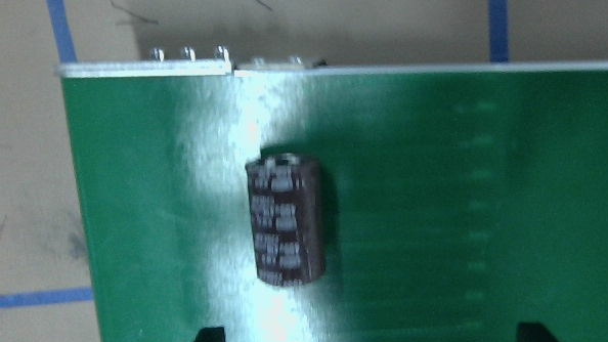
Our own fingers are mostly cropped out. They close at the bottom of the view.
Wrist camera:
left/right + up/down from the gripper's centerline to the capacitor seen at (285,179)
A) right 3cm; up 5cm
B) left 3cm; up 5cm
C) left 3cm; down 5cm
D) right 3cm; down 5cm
B
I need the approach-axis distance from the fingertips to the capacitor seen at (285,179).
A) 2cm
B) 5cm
B
